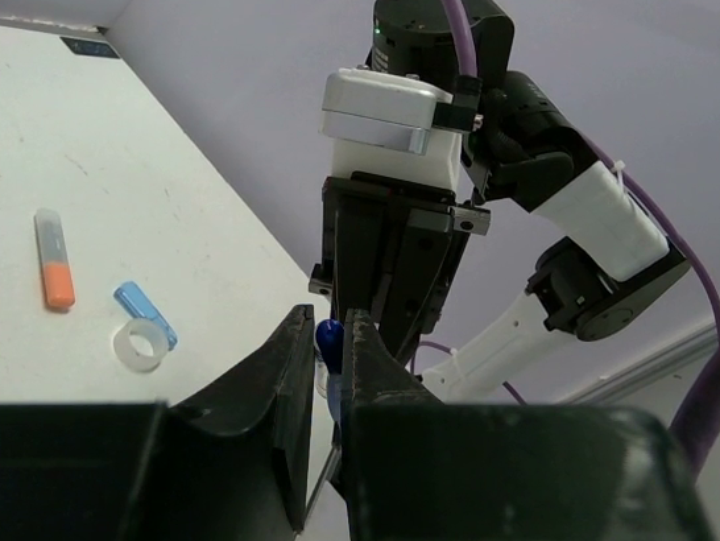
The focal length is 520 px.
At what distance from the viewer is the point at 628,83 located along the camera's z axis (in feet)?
2.443

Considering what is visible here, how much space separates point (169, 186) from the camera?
29.05 inches

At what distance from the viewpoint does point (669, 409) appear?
0.871 m

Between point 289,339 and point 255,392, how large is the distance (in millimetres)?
29

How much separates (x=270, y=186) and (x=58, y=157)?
0.382 meters

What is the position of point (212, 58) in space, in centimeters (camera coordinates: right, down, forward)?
(-25.3, -36.5, 87.7)

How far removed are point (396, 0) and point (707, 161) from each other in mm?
683

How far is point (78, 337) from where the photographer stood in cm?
47.9

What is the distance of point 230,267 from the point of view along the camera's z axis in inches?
29.10

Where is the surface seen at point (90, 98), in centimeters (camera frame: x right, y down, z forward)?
(-37.9, -24.2, 71.2)

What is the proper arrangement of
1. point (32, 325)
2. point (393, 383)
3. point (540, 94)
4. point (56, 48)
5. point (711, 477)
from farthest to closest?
point (711, 477)
point (56, 48)
point (32, 325)
point (540, 94)
point (393, 383)

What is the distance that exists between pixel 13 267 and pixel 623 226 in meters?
0.537

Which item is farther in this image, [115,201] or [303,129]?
[303,129]

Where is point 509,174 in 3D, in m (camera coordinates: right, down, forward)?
(0.091, -0.058, 0.316)

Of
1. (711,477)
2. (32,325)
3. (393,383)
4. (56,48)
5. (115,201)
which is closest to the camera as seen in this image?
(393,383)

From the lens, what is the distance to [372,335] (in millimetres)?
117

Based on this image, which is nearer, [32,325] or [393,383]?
[393,383]

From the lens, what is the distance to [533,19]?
0.748m

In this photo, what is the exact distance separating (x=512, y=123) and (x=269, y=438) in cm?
29.7

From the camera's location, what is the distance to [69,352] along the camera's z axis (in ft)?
1.516

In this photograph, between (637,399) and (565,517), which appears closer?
(565,517)

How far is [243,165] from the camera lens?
92.3 cm

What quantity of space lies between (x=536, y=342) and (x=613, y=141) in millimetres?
396
